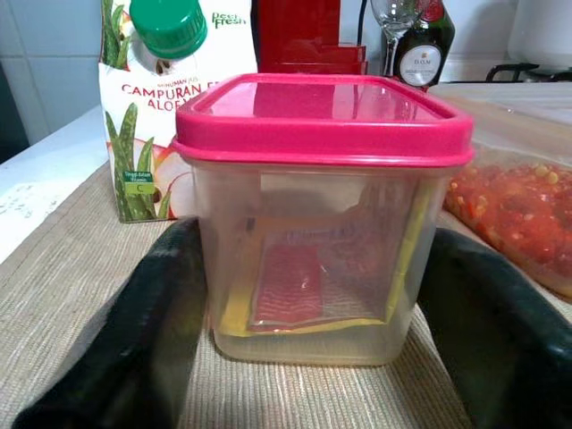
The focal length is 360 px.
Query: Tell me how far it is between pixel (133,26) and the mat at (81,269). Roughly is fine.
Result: Roughly 9 centimeters.
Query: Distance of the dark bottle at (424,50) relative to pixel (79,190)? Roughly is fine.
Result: Roughly 45 centimeters.
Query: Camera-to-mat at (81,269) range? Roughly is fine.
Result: Roughly 14 centimeters.
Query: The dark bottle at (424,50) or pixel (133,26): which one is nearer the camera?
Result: Pixel (133,26).
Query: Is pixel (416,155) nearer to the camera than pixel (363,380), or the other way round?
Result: Pixel (416,155).
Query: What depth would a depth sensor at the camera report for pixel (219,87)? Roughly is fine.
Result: Roughly 10 centimeters.
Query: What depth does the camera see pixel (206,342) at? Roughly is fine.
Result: Roughly 10 centimeters.
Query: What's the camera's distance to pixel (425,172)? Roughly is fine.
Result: Roughly 7 centimeters.
